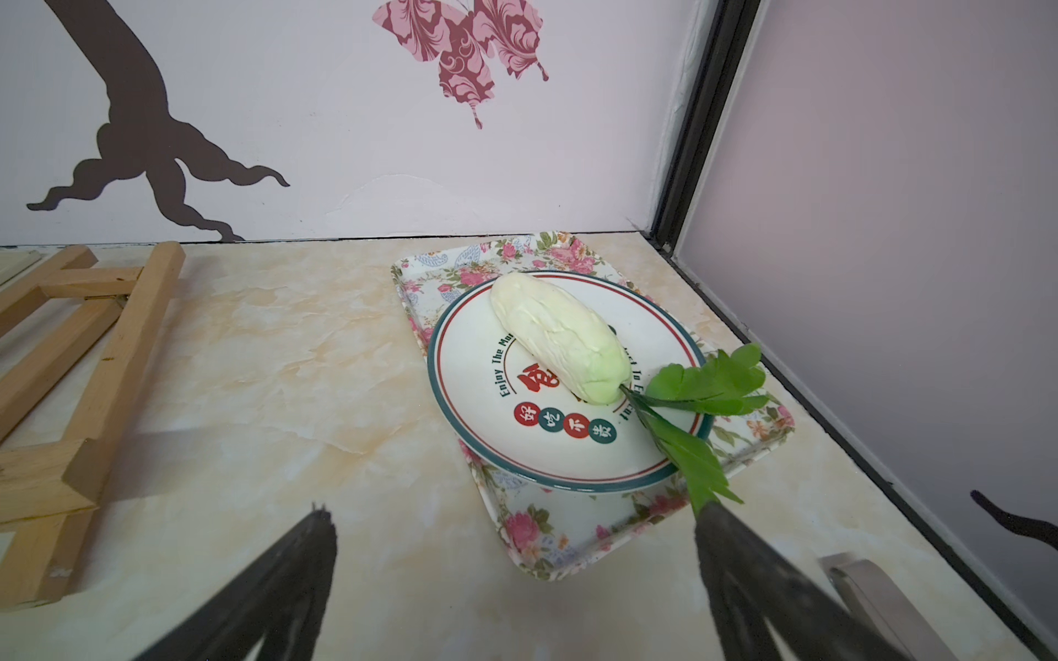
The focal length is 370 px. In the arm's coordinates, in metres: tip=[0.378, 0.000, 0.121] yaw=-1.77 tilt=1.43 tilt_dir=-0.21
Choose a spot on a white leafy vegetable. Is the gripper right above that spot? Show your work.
White leafy vegetable: pixel (549, 331)
Spot straight below the gripper: below the image
Gap right in the image ~ 0.025 m
Gap up in the image ~ 0.164 m
Image right, in the arm's axes = (cos(yaw), sin(yaw)) = (cos(-1.77), sin(-1.77)) = (-0.198, -0.980)
Image up, in the arm's axes = (-sin(yaw), cos(yaw)) = (0.980, -0.198)
Move = gap right * image right + gap up * image up = 0.025 * (-0.198, -0.980) + 0.164 * (0.980, -0.198) = (0.156, -0.057) m
New position = tip + move = (0.378, 0.000) + (0.156, -0.057) = (0.534, -0.057) m
Length of the move = sqrt(0.156**2 + (-0.057)**2) = 0.166 m
Lined up (within 0.02 m)? 0.166 >= 0.02, so no
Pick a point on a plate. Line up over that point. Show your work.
Plate: pixel (453, 367)
Spot straight below the gripper: below the image
Gap right in the image ~ -0.043 m
Gap up in the image ~ 0.153 m
Image right, in the arm's axes = (cos(yaw), sin(yaw)) = (cos(-1.77), sin(-1.77)) = (-0.198, -0.980)
Image up, in the arm's axes = (-sin(yaw), cos(yaw)) = (0.980, -0.198)
Move = gap right * image right + gap up * image up = -0.043 * (-0.198, -0.980) + 0.153 * (0.980, -0.198) = (0.158, 0.012) m
New position = tip + move = (0.378, 0.000) + (0.158, 0.012) = (0.536, 0.012) m
Length of the move = sqrt(0.158**2 + 0.012**2) = 0.158 m
Lined up already (within 0.02 m)? 0.158 >= 0.02, so no
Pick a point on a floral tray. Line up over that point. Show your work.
Floral tray: pixel (533, 543)
Spot straight below the gripper: below the image
Gap right in the image ~ 0.014 m
Gap up in the image ~ 0.049 m
Image right, in the arm's axes = (cos(yaw), sin(yaw)) = (cos(-1.77), sin(-1.77)) = (-0.198, -0.980)
Image up, in the arm's axes = (-sin(yaw), cos(yaw)) = (0.980, -0.198)
Move = gap right * image right + gap up * image up = 0.014 * (-0.198, -0.980) + 0.049 * (0.980, -0.198) = (0.045, -0.023) m
New position = tip + move = (0.378, 0.000) + (0.045, -0.023) = (0.423, -0.023) m
Length of the move = sqrt(0.045**2 + (-0.023)**2) = 0.051 m
Lined up already (within 0.02 m)? 0.051 >= 0.02, so no
